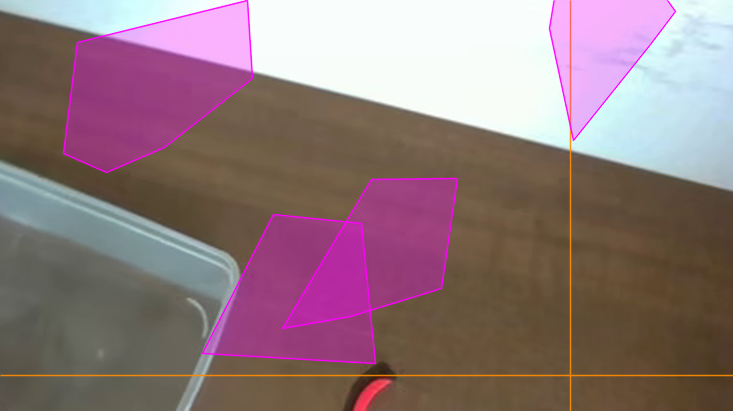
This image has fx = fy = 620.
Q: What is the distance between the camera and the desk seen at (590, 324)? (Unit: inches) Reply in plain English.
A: The depth is 23.7 in.
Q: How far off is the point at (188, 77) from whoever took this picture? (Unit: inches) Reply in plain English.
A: Roughly 25.1 in.
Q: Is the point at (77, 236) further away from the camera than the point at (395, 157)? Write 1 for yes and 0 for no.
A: 0
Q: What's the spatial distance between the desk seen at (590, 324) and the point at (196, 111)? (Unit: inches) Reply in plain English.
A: Best guess: 17.0 in.
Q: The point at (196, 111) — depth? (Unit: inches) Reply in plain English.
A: That's 24.5 in.
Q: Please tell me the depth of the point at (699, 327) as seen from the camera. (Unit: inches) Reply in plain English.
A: Maybe 24.4 in.
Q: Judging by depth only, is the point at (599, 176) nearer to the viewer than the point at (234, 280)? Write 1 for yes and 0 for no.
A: 0
